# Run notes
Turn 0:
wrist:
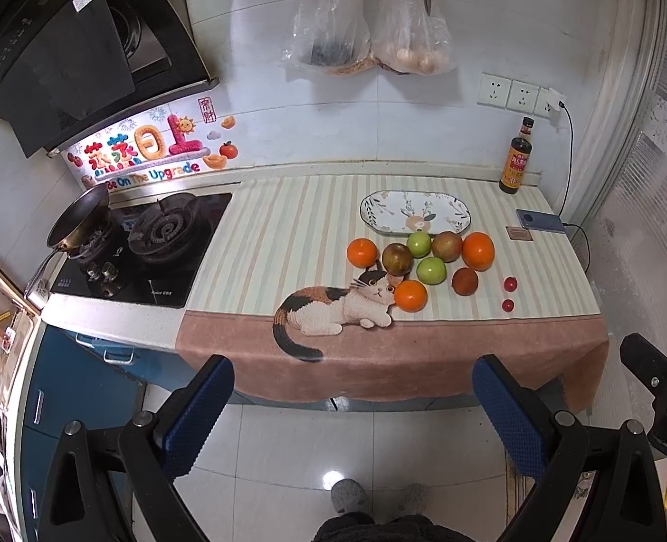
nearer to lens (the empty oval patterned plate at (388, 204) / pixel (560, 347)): pixel (560, 347)
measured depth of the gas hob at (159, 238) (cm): 71.7
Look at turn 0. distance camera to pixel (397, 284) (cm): 54.7
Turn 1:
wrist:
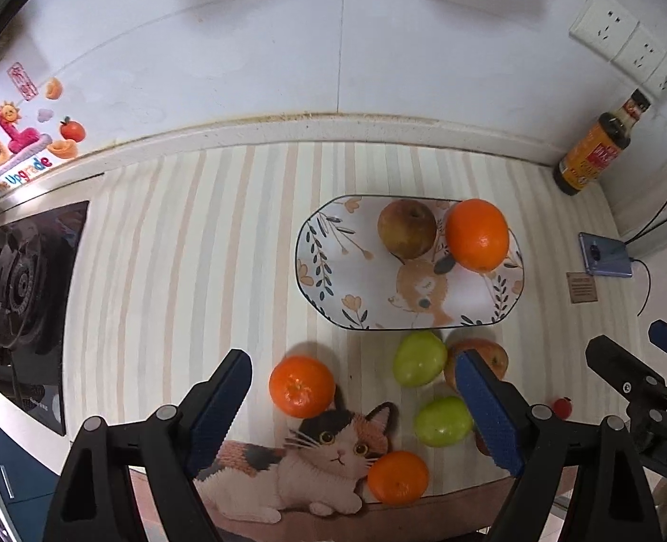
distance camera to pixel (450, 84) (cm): 29.2
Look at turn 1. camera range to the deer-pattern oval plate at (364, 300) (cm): 31.5
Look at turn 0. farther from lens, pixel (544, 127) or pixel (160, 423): pixel (544, 127)
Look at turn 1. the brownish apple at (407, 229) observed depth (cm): 28.4
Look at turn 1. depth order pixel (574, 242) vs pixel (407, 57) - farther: pixel (574, 242)
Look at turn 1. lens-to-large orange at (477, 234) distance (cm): 27.0
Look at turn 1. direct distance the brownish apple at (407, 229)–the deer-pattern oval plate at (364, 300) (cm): 9.0
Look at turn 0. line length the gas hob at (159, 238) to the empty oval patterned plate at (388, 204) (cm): 63.8
